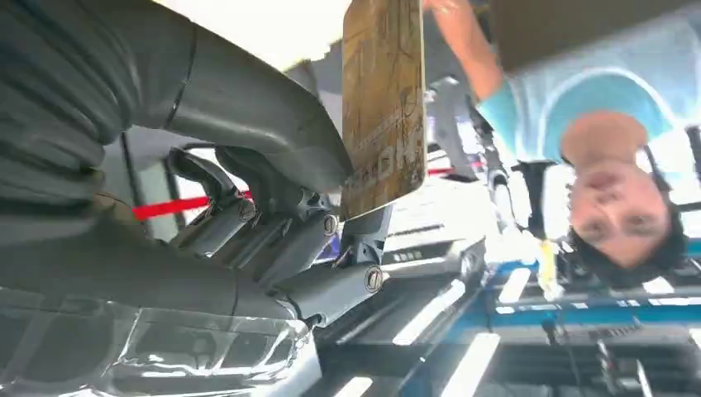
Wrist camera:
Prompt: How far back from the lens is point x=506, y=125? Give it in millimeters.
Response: Roughly 787 millimeters.

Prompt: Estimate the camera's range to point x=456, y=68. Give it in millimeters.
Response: I'd say 3142 millimeters.

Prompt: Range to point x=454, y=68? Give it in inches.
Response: 123.1 inches or so.

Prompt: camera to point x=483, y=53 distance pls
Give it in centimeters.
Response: Depth: 72.8 centimeters.

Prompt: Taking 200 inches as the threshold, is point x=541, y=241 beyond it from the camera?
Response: Nope

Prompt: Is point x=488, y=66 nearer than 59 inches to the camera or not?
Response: Yep

